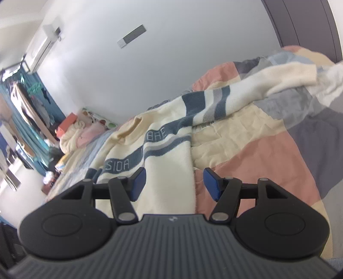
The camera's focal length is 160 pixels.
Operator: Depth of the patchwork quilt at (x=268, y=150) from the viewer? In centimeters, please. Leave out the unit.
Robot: 27.2
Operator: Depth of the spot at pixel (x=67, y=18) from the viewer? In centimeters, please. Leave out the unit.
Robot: 131.0
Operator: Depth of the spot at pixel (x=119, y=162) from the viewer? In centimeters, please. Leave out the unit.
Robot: 54.0
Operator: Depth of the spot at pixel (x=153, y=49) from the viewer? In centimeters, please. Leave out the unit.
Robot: 154.7
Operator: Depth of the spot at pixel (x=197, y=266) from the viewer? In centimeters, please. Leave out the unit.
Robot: 3.3
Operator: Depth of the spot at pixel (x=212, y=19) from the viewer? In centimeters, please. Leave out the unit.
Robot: 130.7
